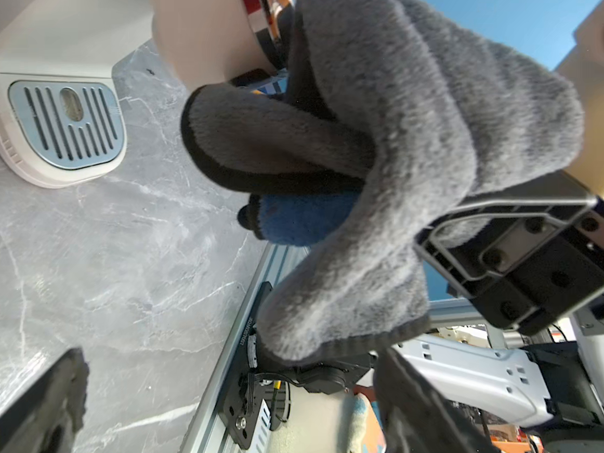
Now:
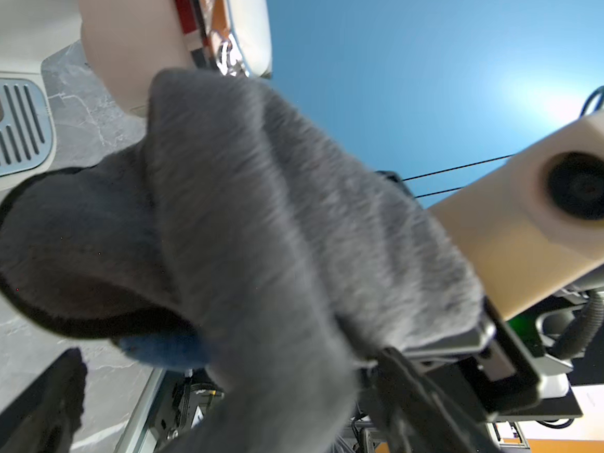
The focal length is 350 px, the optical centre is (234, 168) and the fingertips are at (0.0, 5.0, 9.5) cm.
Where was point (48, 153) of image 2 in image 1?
[120, 149]
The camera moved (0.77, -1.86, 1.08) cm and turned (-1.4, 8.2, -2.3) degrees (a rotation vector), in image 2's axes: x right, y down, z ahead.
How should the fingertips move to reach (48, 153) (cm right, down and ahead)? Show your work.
Match in image 1: (120, 149)
Lens distortion: small
Without the rotation = (120, 149) rotated by (1.4, -8.2, 2.3) degrees = (62, 133)
Shift in y = 133 − 153 = -20 px
Pixels from centre = 133 − 168 = -35 px
Depth = (focal length × move down − pixels from centre × move ahead) / shift = (350 × (-1.86) − (-35) × 1.08) / (-20) = (-651 − (-37.8)) / (-20) = -613.2 / (-20) = 30.7 cm
Right of the camera = (x − centre x) × depth / focal length = (48 − 234) × 30.7 / 350 = -16.3 cm
Down from the camera = (y − centre y) × depth / focal length = (153 − 168) × 30.7 / 350 = -1.3 cm
Offset = (right, down, depth) − fingertips = (-16.3, -1.3, 30.7) − (0.0, 5.0, 9.5) = (-16.3, -6.3, 21.2) cm
Between the fingers? no
